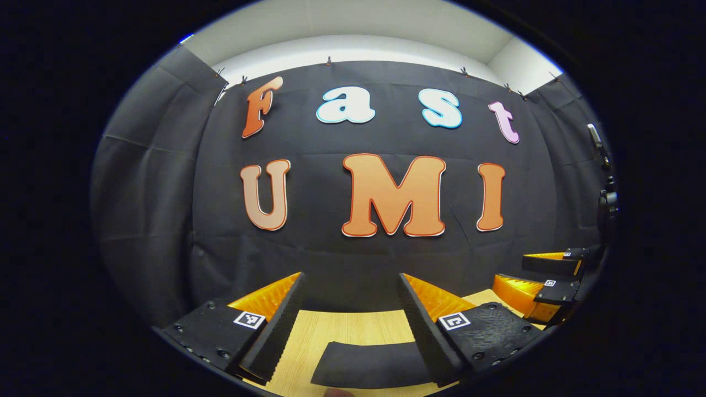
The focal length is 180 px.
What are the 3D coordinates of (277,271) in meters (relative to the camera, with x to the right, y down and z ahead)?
(-0.268, 0.280, 0.546)

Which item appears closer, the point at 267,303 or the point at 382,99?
the point at 267,303

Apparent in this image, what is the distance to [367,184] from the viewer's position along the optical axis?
51.1 cm

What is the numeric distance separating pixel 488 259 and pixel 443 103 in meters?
0.725

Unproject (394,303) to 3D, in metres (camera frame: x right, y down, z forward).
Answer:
(0.146, 0.396, 0.502)

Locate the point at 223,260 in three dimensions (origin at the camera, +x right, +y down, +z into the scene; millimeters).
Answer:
(-537, 277, 555)

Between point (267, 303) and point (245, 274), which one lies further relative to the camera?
point (245, 274)

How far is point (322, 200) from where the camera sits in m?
0.529

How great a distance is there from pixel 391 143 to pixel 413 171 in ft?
0.411

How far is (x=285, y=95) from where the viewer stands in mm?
568

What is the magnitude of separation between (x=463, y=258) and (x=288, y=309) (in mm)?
621

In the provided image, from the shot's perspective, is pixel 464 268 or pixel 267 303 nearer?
pixel 267 303

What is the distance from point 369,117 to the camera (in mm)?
537

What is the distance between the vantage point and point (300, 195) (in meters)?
0.545

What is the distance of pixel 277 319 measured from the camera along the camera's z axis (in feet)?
0.232

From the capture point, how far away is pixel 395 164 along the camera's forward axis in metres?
0.516

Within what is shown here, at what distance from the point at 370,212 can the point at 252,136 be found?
574 mm

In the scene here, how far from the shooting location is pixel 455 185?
0.510 meters

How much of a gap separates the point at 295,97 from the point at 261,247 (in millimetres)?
673

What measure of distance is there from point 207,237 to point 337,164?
64.0 centimetres

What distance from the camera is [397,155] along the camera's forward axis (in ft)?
1.698
